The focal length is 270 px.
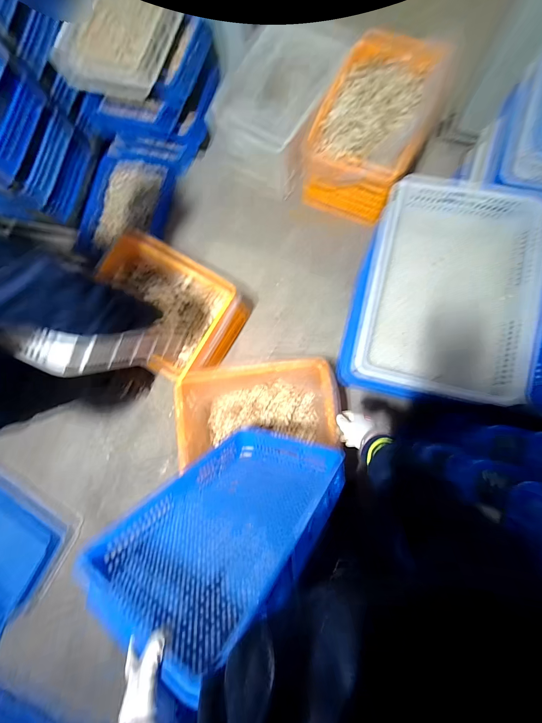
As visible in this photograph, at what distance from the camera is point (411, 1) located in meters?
1.093

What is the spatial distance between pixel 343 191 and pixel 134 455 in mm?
1671

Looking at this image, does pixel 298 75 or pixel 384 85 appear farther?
pixel 298 75

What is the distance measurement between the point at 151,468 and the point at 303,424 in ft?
2.672

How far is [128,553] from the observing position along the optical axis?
677 mm

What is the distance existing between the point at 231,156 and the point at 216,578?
6.178 feet

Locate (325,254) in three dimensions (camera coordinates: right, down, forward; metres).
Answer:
(0.283, -0.558, 1.423)

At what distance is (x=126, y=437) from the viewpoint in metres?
1.423

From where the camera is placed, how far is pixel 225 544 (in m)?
0.688

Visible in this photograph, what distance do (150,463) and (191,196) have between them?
4.978 feet

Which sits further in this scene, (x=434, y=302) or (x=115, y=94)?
(x=115, y=94)

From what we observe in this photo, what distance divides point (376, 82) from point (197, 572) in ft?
6.136

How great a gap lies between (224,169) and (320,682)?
6.385 ft

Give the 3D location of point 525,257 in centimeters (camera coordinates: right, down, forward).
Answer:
(71.4, -29.0, 76.6)

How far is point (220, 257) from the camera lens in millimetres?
1576

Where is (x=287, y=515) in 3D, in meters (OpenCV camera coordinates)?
(0.045, 0.414, 0.735)

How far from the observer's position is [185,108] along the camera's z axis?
1.436 metres

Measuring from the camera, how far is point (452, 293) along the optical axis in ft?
2.744

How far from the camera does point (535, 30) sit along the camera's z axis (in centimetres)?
92.1

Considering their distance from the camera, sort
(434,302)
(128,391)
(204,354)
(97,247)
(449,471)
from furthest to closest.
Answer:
(97,247) > (128,391) > (204,354) > (434,302) > (449,471)

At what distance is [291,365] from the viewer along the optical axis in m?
1.039

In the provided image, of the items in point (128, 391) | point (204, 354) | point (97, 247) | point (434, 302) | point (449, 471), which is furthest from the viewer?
point (97, 247)

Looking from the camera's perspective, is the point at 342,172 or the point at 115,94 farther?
the point at 115,94
